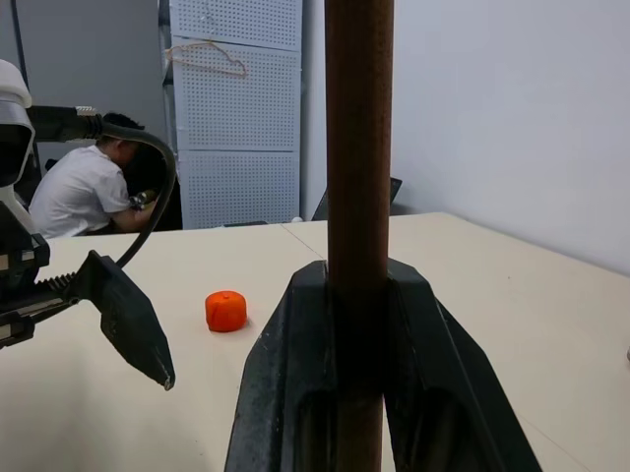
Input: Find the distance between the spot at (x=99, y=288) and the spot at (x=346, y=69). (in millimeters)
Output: 151mm.
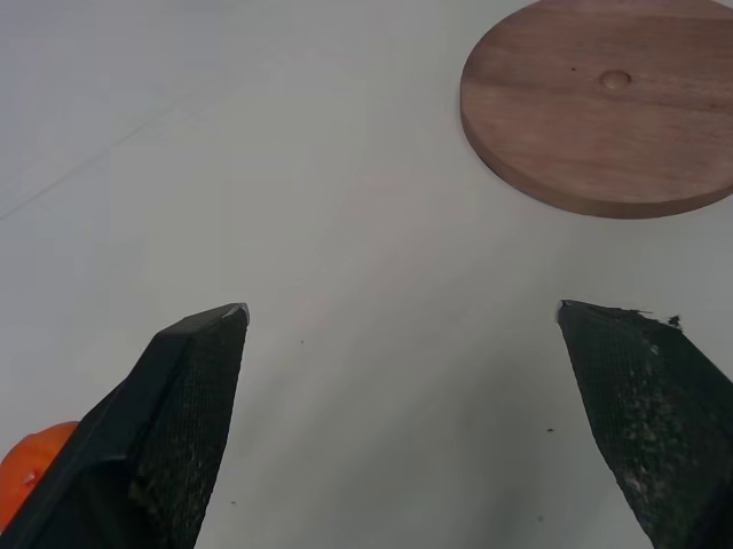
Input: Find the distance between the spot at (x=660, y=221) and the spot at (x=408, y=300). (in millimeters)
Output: 109mm.
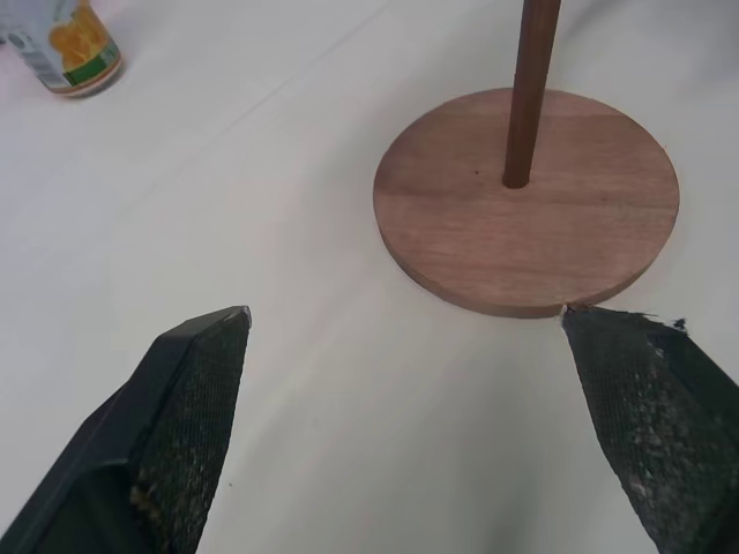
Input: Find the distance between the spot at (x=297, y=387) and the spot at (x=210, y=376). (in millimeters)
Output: 123mm.
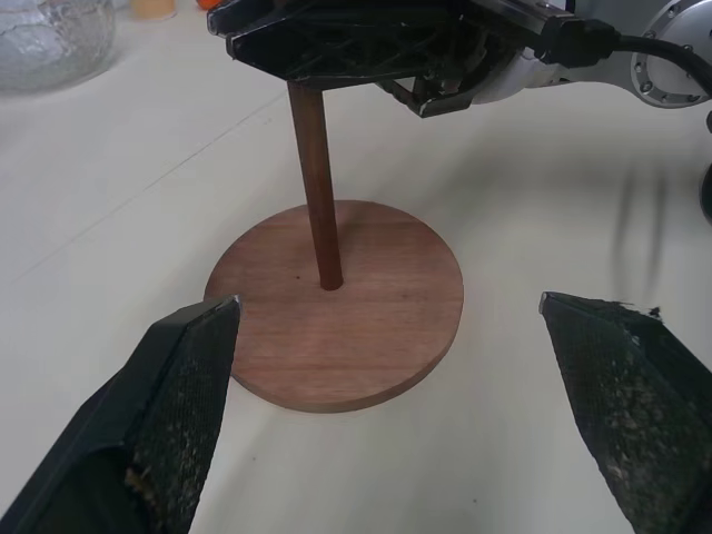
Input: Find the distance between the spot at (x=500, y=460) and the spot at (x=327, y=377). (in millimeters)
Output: 82mm.
